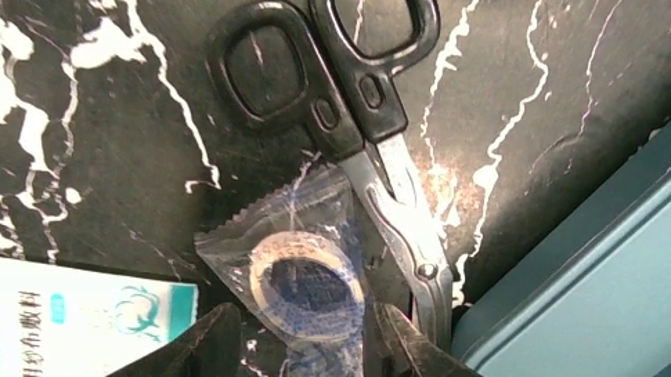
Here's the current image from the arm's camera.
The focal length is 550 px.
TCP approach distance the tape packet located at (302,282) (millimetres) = 9
